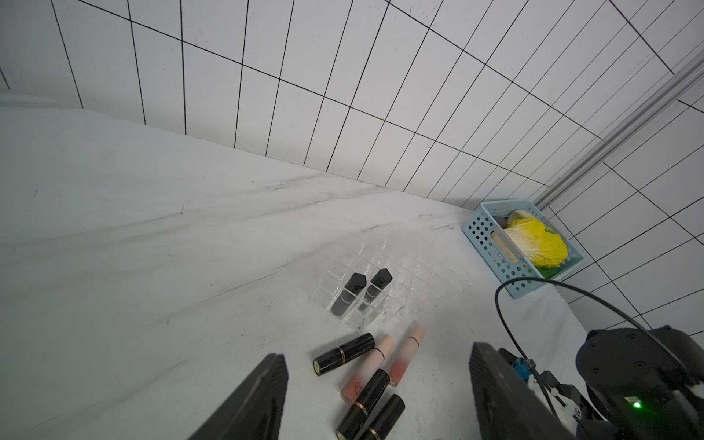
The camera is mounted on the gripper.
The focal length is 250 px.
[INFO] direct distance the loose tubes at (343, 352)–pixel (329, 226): 20 cm
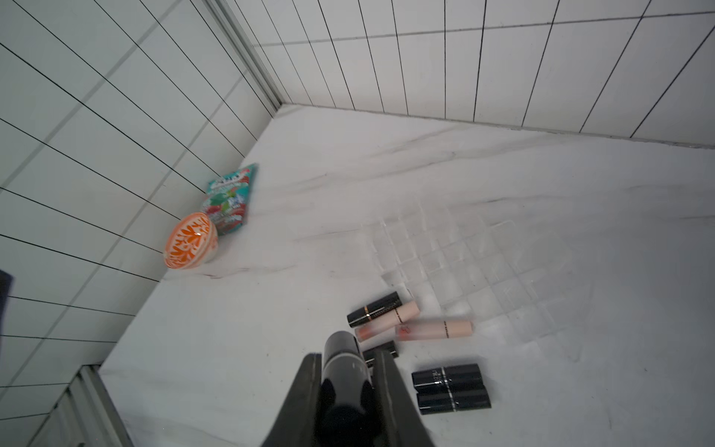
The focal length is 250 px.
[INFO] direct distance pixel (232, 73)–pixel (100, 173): 34 cm
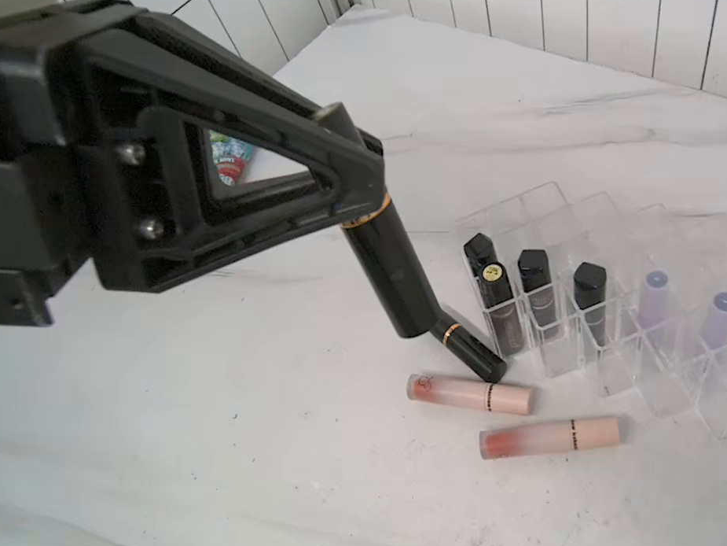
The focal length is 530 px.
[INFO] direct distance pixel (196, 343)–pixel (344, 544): 24 cm
